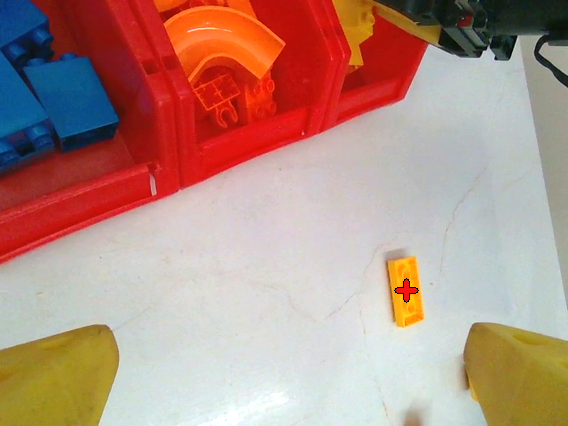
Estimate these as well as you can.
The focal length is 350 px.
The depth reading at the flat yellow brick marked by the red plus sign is 13.3 inches.
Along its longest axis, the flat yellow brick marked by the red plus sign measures 2.6 inches.
